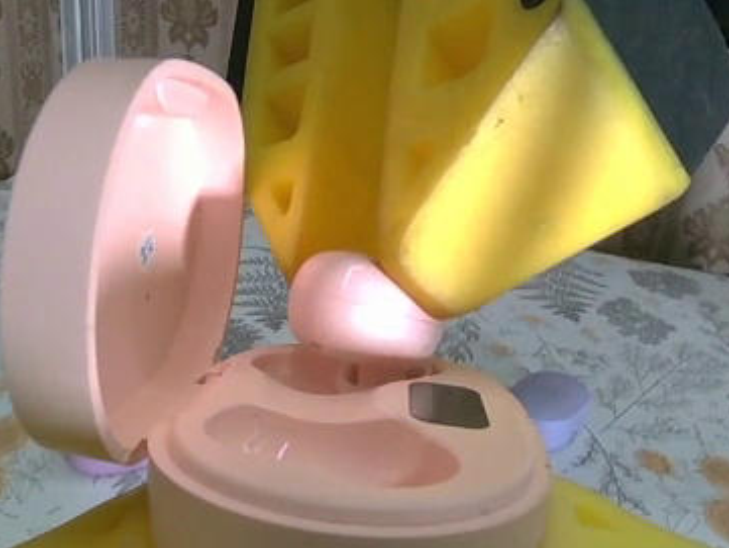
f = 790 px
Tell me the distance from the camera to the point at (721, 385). I'd estimate 54.0 centimeters.
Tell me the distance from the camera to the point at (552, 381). I'd estimate 47.5 centimeters.
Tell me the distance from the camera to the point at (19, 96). I'd estimate 78.9 centimeters.
